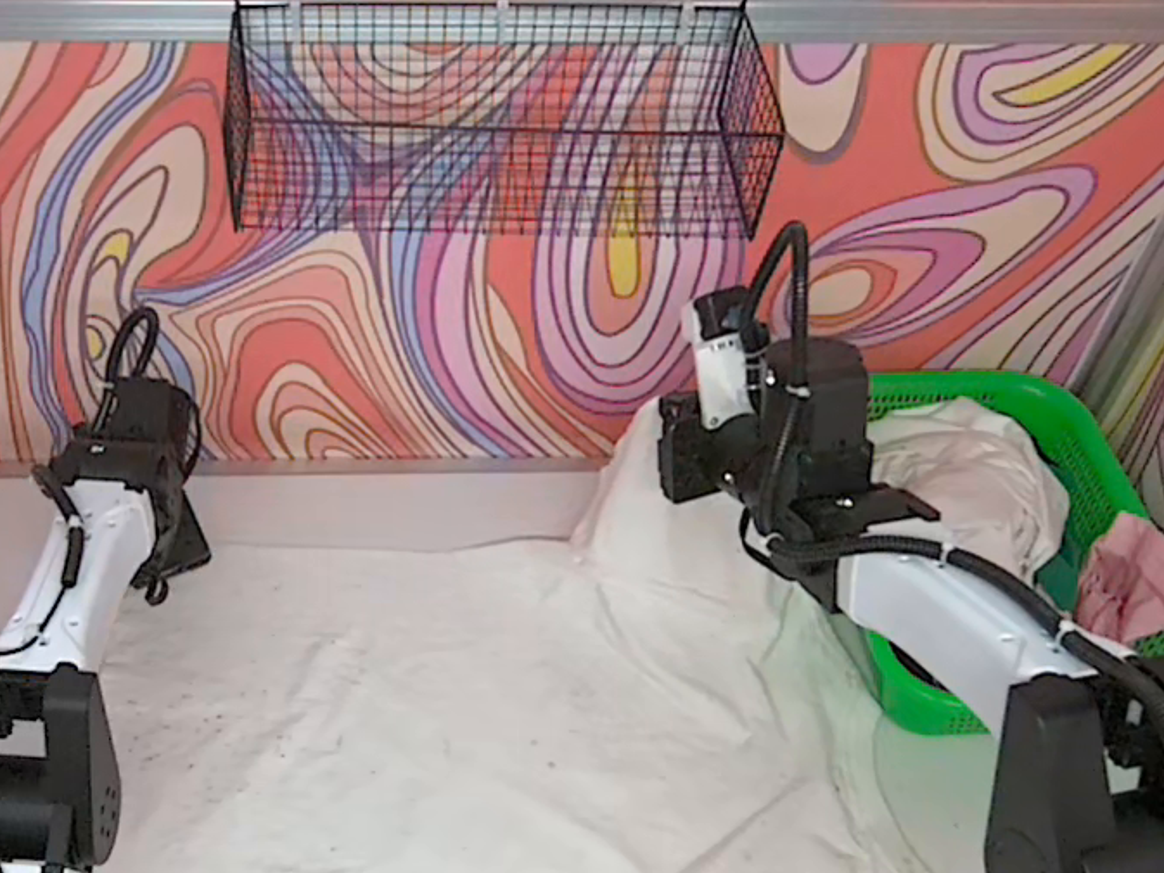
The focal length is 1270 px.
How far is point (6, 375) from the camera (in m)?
1.199
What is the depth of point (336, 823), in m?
0.994
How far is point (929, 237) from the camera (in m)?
1.100
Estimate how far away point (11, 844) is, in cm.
73.6
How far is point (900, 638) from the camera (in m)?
0.714
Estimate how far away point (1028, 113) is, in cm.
101.7
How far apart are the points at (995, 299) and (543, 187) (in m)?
0.437
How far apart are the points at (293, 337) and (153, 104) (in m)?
0.244
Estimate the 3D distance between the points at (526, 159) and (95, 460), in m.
0.448
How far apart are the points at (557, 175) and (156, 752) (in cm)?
58.1
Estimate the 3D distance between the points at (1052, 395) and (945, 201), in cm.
24.1
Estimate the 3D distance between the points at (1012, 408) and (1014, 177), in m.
0.221
